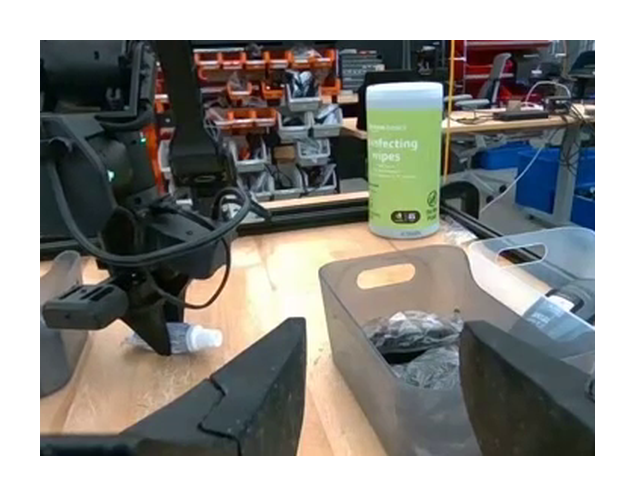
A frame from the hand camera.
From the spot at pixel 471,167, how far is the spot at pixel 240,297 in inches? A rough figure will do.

They're about 134 inches apart.

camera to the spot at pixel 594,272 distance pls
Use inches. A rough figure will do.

It's about 18 inches away.

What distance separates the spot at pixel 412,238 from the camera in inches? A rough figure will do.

Its depth is about 27 inches.

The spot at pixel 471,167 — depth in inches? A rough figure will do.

143 inches, roughly.

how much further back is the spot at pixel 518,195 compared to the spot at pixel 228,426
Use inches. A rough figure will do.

Around 132 inches deeper.

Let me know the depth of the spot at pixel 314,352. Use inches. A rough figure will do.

I'd say 17 inches.

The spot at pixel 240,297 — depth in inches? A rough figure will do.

22 inches or so.

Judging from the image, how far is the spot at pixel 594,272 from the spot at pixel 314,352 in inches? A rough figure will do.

Approximately 11 inches.

